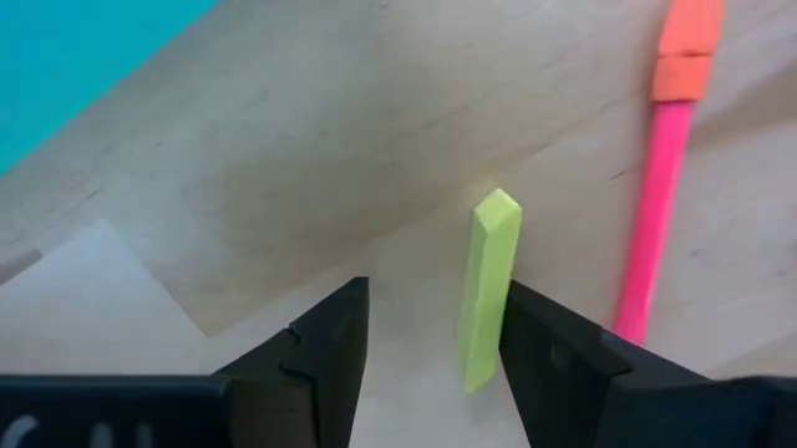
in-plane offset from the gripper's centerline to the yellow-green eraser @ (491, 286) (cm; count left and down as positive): [-1.2, -0.7]
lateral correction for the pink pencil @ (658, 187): right
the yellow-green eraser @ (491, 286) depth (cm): 10.0
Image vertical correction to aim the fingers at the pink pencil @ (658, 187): up
